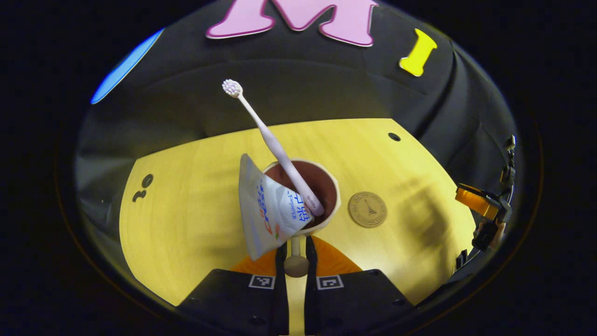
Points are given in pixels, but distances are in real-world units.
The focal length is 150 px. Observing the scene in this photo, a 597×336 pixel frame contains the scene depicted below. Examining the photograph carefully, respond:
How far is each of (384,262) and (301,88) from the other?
46.0 cm

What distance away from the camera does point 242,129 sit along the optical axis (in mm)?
403

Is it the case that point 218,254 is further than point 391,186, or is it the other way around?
point 391,186

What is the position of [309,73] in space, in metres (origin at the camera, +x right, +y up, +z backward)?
(0.027, 0.252, -0.269)

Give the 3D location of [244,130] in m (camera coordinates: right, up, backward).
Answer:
(-0.158, 0.138, -0.408)

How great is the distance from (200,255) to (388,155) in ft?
1.79

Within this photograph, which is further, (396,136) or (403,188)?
(396,136)

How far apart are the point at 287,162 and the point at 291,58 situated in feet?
0.89

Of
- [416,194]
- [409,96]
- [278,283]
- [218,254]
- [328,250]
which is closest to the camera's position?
[278,283]

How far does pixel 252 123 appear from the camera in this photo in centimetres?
38.6

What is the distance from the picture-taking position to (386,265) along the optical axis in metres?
0.19

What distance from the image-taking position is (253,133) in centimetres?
40.9

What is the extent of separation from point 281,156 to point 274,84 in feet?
0.85

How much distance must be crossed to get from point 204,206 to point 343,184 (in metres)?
0.30

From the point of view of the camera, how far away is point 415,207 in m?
0.28

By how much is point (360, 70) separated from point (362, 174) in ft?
1.03

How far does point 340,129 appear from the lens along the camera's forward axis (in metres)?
0.45

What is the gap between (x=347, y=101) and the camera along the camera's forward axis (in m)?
0.39

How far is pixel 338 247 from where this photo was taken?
0.22 m

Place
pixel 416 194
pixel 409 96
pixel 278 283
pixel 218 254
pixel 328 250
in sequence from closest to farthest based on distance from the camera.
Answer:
pixel 278 283 → pixel 328 250 → pixel 218 254 → pixel 416 194 → pixel 409 96

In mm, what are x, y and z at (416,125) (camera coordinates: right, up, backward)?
(623, 272, -565)

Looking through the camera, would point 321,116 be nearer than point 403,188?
No

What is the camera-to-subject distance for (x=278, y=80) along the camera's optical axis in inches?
10.62
